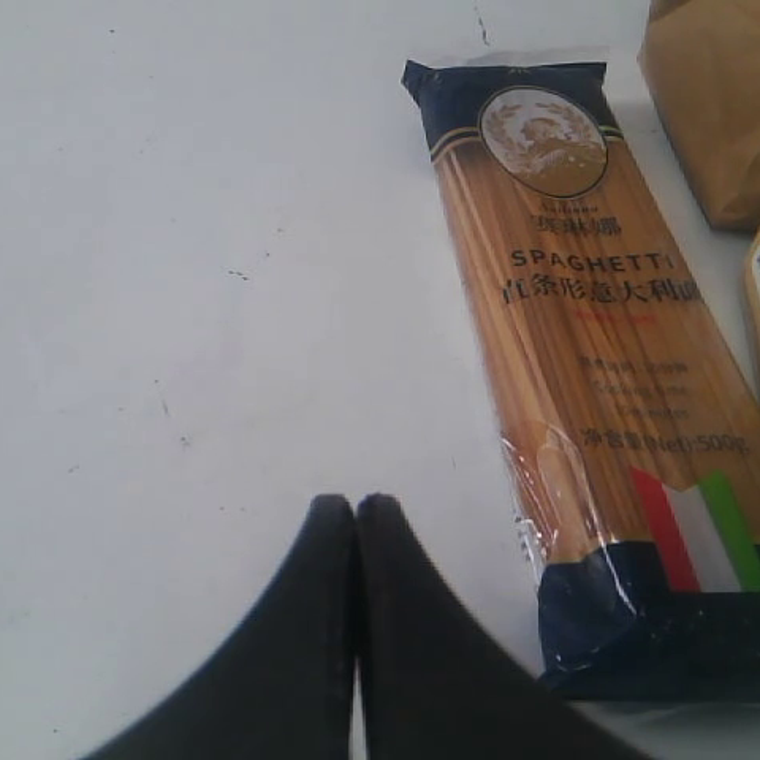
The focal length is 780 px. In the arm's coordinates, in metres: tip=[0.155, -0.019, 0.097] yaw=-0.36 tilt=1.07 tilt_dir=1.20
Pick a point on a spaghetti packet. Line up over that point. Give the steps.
Spaghetti packet: pixel (691, 585)
Going straight down, the gripper lands at: (333, 749)
Offset right in the image ≈ 0.071 m
Offset up in the image ≈ 0.013 m
Image right, in the arm's axes = (cos(yaw), sin(yaw)) = (cos(-0.36), sin(-0.36)) = (0.936, -0.352)
Image up, in the arm's axes = (-sin(yaw), cos(yaw)) = (0.352, 0.936)
Move = offset right × image right + offset up × image up = 0.071 × (0.936, -0.352) + 0.013 × (0.352, 0.936) = (0.071, -0.013) m
Target = tip + move = (0.155, -0.019) + (0.071, -0.013) = (0.226, -0.032) m
Length of the move = √(0.071² + (-0.013)²) = 0.072 m
Lined up before moving (within 0.02 m)? 0.072 ≥ 0.02, so no
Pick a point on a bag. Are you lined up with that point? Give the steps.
Bag: pixel (744, 72)
Going straight down, the gripper lands at: (333, 749)
Offset right in the image ≈ 0.154 m
Offset up in the image ≈ 0.226 m
Image right, in the arm's axes = (cos(yaw), sin(yaw)) = (cos(-0.36), sin(-0.36)) = (0.936, -0.352)
Image up, in the arm's axes = (-sin(yaw), cos(yaw)) = (0.352, 0.936)
Move = offset right × image right + offset up × image up = 0.154 × (0.936, -0.352) + 0.226 × (0.352, 0.936) = (0.224, 0.157) m
Target = tip + move = (0.155, -0.019) + (0.224, 0.157) = (0.379, 0.138) m
Length of the move = √(0.224² + 0.157²) = 0.274 m
Lined up (within 0.02 m)? 0.274 ≥ 0.02, so no
